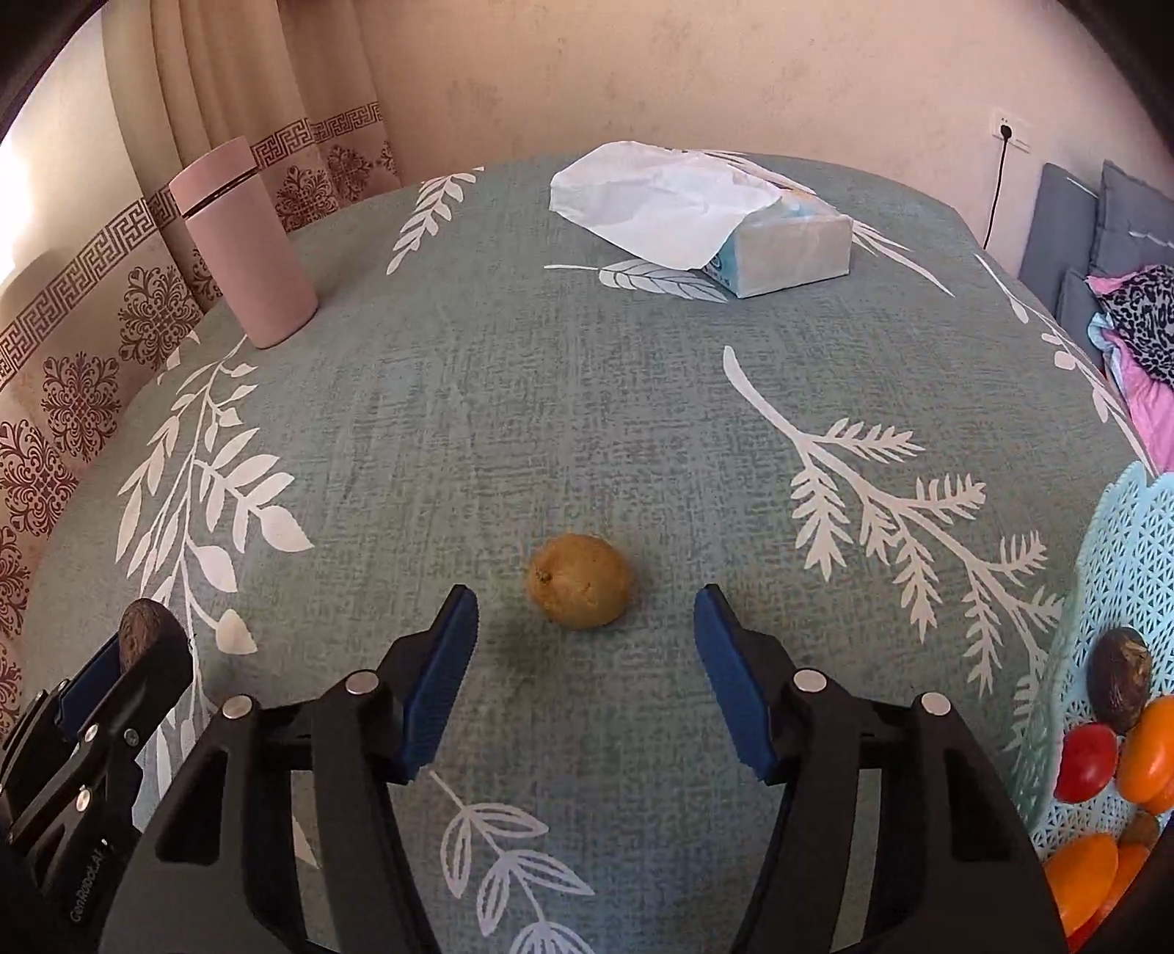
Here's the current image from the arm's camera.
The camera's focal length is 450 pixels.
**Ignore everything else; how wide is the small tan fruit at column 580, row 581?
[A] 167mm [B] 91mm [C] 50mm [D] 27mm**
D

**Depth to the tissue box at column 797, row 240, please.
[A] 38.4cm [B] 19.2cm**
B

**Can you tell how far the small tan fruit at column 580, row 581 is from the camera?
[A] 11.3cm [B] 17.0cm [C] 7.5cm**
A

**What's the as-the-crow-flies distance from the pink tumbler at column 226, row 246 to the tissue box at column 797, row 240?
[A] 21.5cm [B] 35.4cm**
B

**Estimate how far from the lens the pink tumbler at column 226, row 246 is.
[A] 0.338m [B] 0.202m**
B

